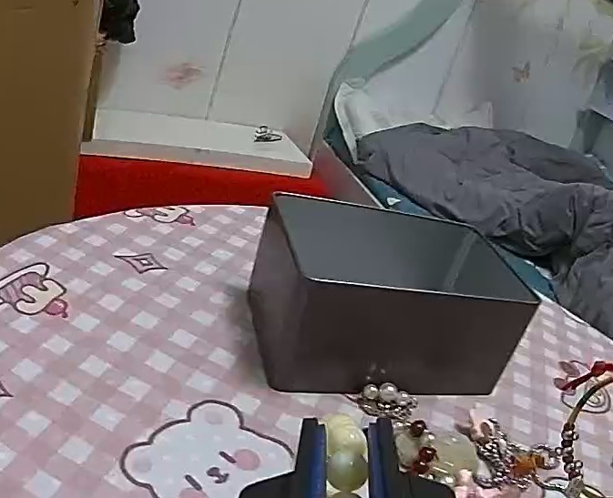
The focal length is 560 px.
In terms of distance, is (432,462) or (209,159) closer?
(432,462)

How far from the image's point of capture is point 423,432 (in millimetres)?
263

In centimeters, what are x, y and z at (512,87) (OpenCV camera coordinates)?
(78.7, -64.1, 202.9)

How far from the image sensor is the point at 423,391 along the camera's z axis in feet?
1.009

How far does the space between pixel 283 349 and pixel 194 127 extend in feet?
4.907

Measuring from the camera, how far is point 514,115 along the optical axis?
6.878 ft

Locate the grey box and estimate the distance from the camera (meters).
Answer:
(389, 317), 0.275 meters

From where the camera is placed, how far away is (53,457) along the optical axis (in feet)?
0.664

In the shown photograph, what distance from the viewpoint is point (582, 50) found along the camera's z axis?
2.024m

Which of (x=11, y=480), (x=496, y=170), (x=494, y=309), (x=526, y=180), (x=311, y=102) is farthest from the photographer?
(x=311, y=102)

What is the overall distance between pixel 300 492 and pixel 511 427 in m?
0.248

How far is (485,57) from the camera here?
76.18 inches

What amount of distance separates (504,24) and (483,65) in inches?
7.12

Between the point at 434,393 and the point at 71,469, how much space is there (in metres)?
0.202

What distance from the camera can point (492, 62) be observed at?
195.4cm

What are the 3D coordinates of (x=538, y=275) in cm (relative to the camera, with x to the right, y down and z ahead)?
(56.8, 5.8, 130.0)

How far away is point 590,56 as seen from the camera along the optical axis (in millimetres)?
2050

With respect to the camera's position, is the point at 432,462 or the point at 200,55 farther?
the point at 200,55
